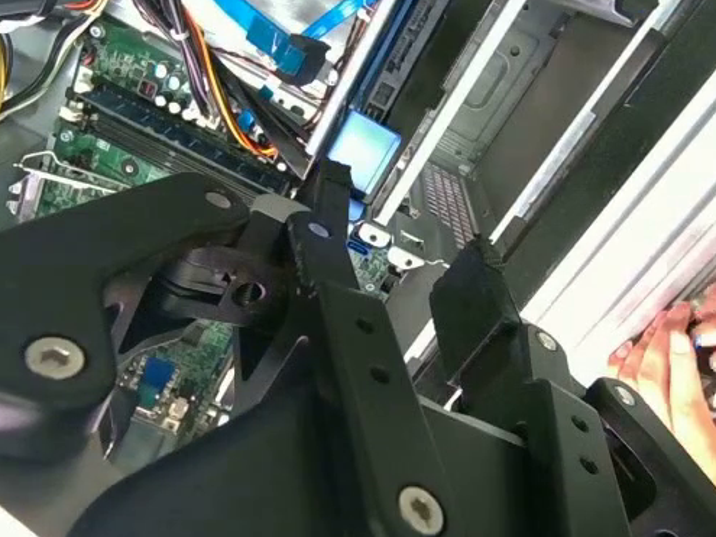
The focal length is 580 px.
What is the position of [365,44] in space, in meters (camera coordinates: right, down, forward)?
(0.003, -0.082, 0.209)

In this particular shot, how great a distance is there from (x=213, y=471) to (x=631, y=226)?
0.39 meters

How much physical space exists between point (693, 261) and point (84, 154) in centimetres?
42.3

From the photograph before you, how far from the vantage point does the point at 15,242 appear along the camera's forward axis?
7.4 centimetres

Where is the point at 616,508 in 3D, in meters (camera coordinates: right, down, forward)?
(0.035, 0.033, 0.077)

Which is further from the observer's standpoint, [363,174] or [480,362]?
[363,174]

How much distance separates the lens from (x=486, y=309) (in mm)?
131

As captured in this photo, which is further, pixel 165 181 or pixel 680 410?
pixel 680 410

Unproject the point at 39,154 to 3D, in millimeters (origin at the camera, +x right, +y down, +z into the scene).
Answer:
(-203, -73, 364)

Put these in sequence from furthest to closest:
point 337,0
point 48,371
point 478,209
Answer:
point 337,0, point 478,209, point 48,371

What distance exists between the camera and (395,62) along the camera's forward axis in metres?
0.21

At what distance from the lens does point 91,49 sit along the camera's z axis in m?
0.34

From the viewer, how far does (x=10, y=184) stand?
35.8cm

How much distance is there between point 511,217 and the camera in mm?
215

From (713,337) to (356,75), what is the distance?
31.7 centimetres

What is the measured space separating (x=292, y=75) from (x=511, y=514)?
13.5 centimetres

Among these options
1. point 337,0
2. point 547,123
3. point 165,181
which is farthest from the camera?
point 337,0

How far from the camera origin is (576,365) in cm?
45.4

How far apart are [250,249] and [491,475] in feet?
0.19

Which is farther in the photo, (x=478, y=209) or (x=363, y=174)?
(x=478, y=209)

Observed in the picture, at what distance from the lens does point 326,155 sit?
8.73 inches

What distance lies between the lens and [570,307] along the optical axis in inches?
16.87

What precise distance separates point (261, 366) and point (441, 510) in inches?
1.92
